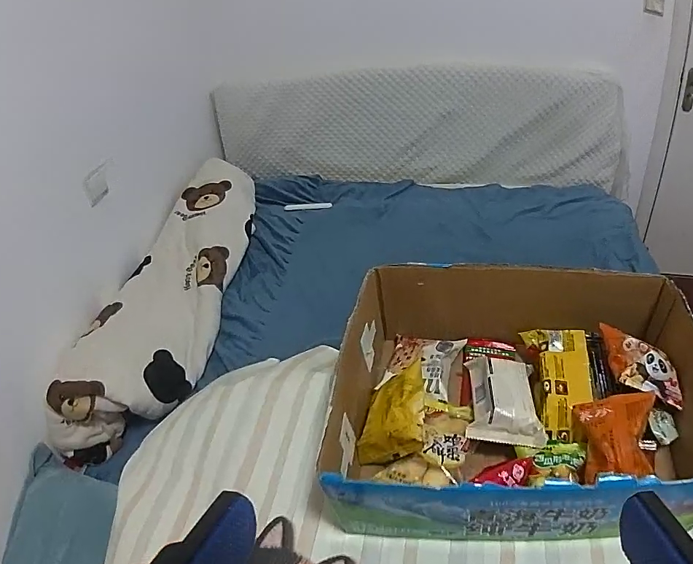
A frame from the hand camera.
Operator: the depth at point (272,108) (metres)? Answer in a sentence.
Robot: The estimated depth of point (272,108) from the camera is 1.67 m.
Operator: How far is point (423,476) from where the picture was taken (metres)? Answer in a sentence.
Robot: Point (423,476) has a depth from the camera of 0.34 m.
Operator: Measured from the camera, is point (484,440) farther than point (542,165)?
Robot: No.
